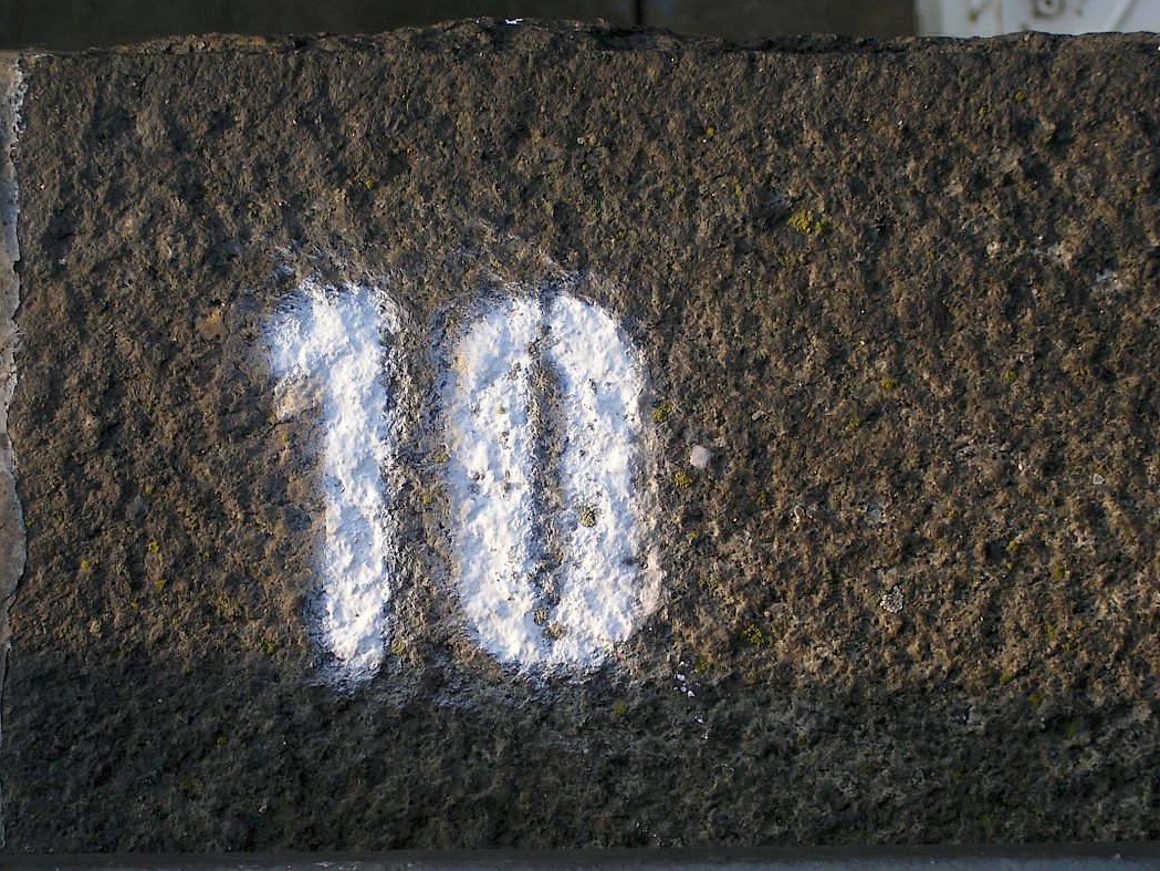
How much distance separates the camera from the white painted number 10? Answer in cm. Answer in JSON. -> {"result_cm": 57.3}
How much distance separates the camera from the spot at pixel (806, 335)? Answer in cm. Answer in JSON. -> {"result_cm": 56.8}
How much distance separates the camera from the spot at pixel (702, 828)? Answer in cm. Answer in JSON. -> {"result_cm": 56.8}
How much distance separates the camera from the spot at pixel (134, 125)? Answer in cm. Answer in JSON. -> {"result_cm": 58.1}
